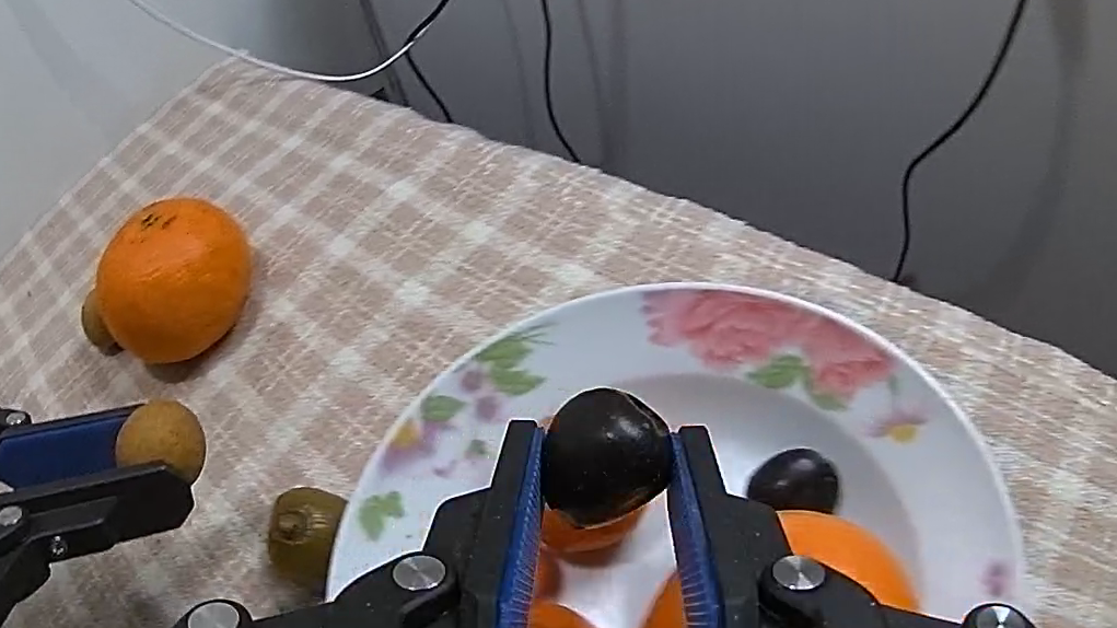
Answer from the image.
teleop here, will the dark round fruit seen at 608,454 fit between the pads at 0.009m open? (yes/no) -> no
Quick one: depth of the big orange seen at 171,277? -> around 0.225m
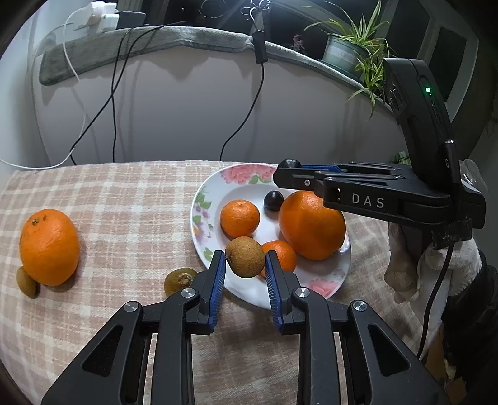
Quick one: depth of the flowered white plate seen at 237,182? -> around 0.227m
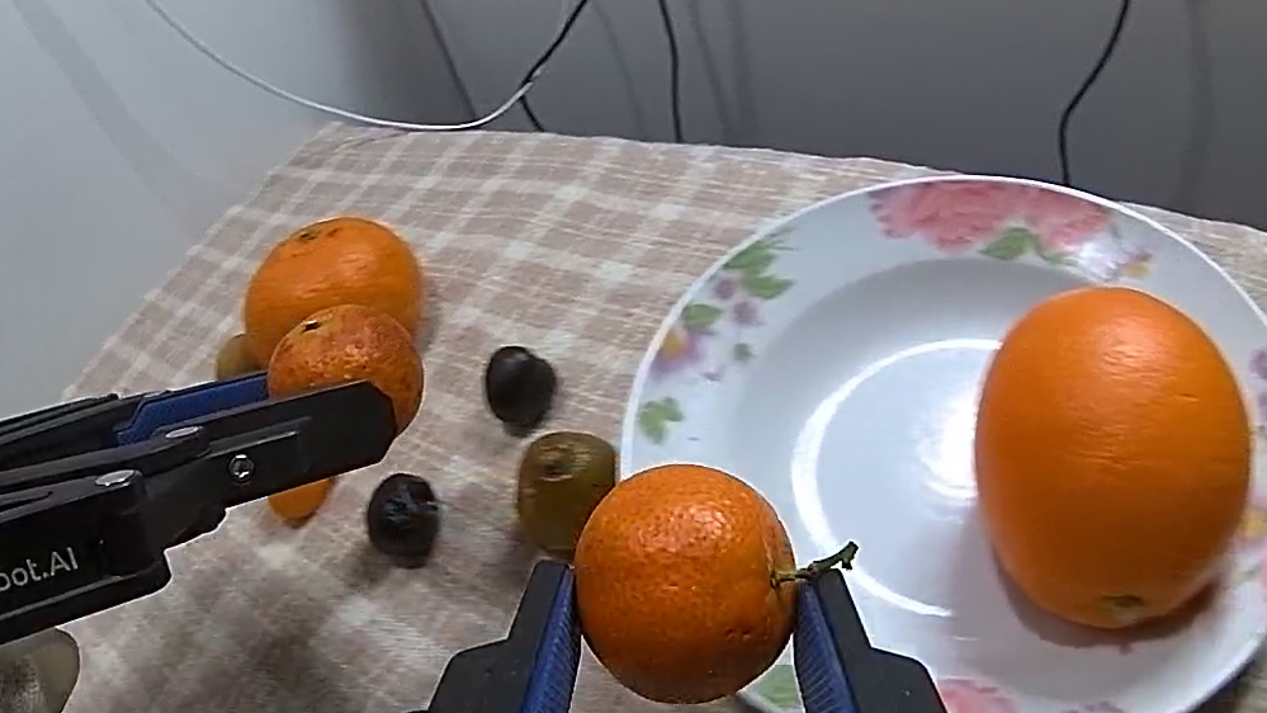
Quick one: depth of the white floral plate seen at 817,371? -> around 0.226m
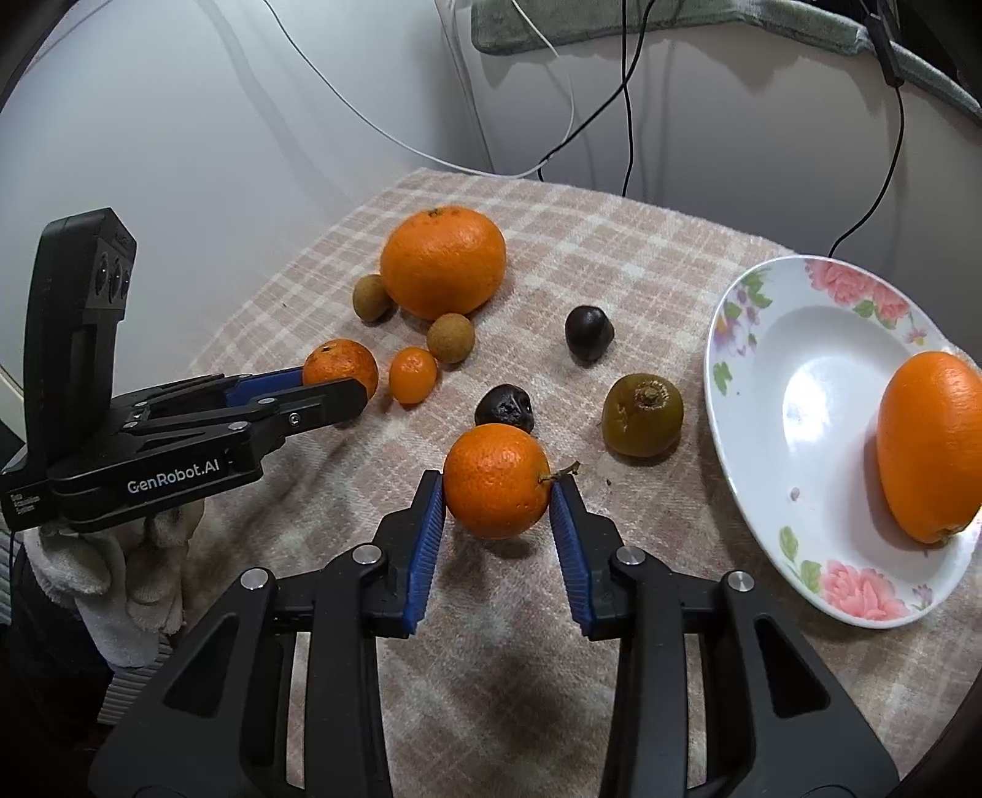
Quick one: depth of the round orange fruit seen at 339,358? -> around 0.168m
